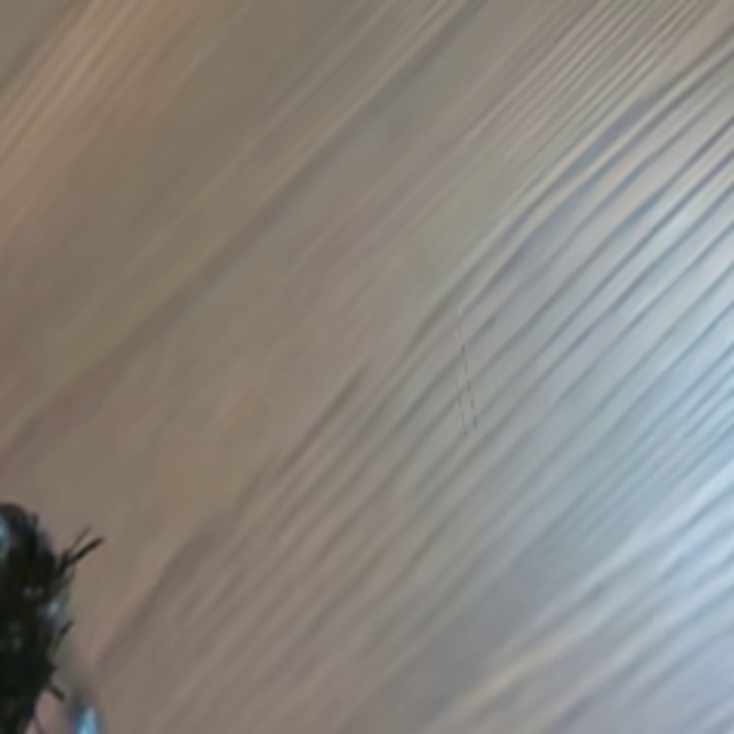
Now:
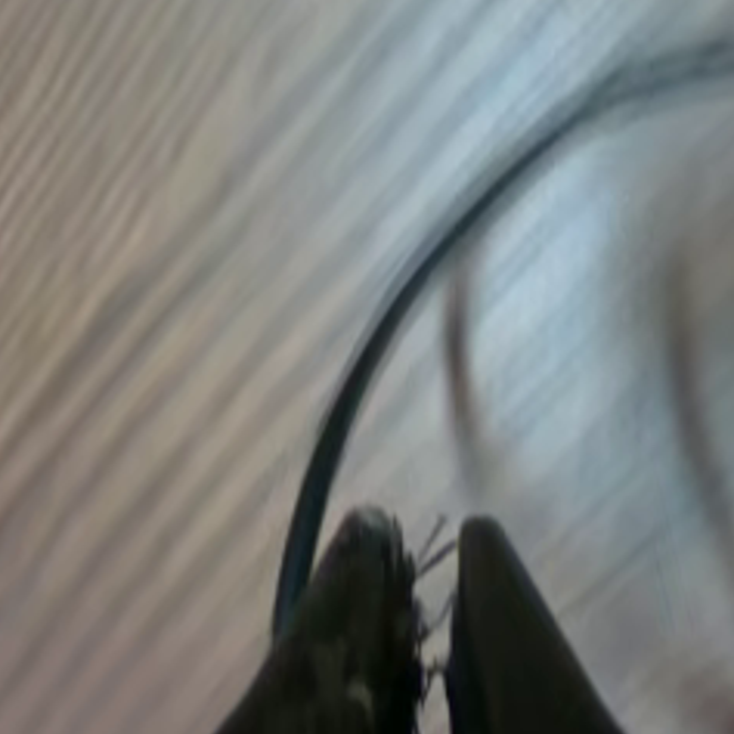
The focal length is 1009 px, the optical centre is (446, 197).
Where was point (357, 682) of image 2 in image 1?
on the gripper
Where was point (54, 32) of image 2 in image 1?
out of view
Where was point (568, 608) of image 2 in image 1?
out of view
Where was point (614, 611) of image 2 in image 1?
out of view
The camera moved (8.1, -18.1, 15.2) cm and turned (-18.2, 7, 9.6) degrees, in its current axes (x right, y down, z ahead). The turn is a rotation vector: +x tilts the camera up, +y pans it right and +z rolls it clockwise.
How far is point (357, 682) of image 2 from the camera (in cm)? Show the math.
In image 1: it moves with the camera, so can't triangulate
Depth ≈ 6.3 cm
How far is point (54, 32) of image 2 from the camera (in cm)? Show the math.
In image 1: out of view, so can't triangulate
Depth ≈ 20.5 cm
